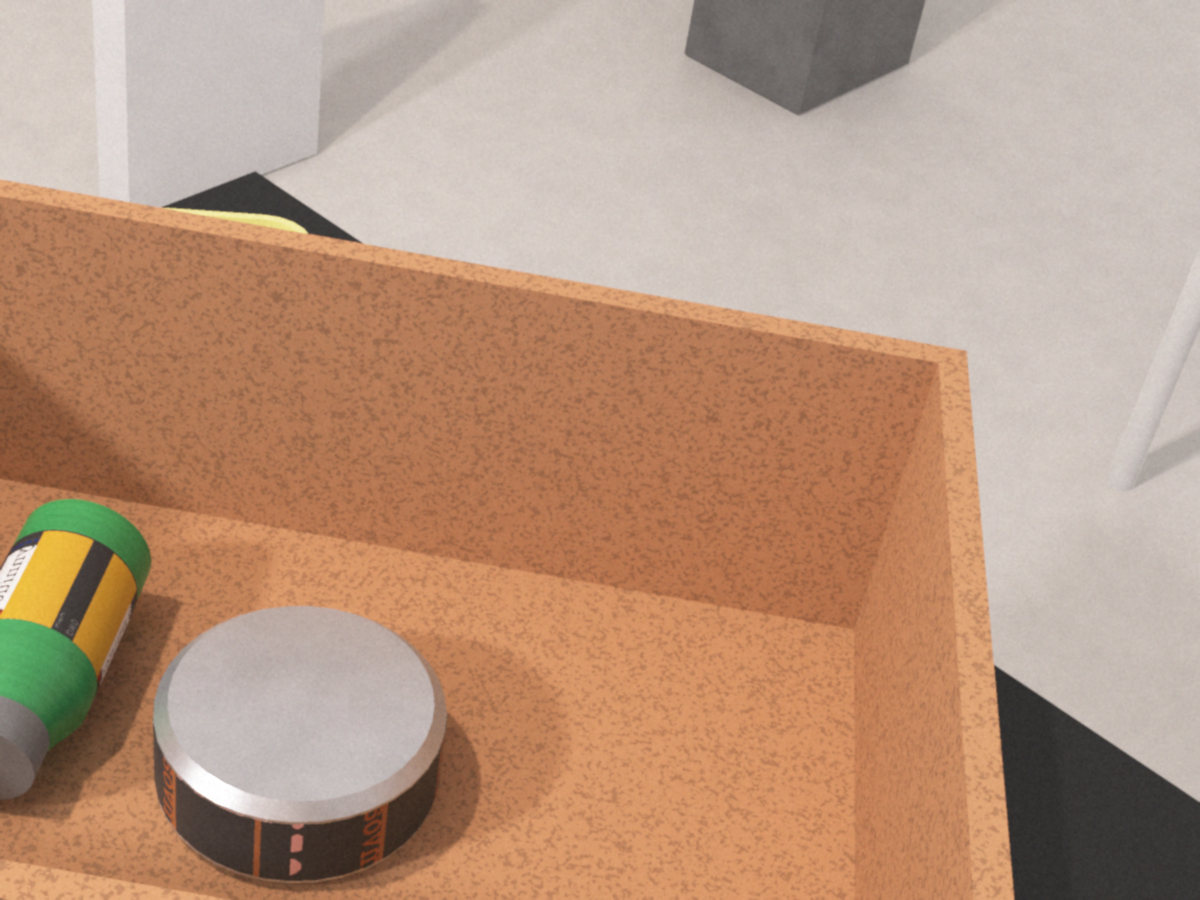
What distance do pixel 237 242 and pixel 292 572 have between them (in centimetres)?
12.0

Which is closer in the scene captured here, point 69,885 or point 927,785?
point 69,885

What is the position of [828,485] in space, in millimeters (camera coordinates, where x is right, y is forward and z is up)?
(75, 609, -12)

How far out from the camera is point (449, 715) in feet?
1.93

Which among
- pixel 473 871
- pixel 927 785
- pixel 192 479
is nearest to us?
pixel 927 785

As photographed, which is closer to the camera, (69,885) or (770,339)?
(69,885)

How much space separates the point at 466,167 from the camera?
7.055ft

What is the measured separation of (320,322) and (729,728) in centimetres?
18.6

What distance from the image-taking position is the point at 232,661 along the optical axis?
54.7 cm

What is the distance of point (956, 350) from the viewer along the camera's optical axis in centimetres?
58.1

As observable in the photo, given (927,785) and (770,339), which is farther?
(770,339)

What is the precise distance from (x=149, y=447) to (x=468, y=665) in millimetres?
133

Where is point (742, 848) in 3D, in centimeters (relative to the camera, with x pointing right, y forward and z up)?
(4.4, 56.4, -12.2)

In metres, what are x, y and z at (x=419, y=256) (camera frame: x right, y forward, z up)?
(-0.057, 0.579, 0.061)

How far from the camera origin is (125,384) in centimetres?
61.4

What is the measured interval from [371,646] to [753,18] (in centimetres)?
190.2

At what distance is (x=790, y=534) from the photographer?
2.045ft

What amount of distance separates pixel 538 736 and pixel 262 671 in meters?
0.09

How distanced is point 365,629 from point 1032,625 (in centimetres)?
120.4

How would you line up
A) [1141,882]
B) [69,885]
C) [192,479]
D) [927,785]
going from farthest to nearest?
[192,479] → [1141,882] → [927,785] → [69,885]

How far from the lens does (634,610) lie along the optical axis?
2.096 feet

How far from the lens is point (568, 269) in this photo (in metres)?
2.02

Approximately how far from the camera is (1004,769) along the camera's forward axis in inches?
23.99
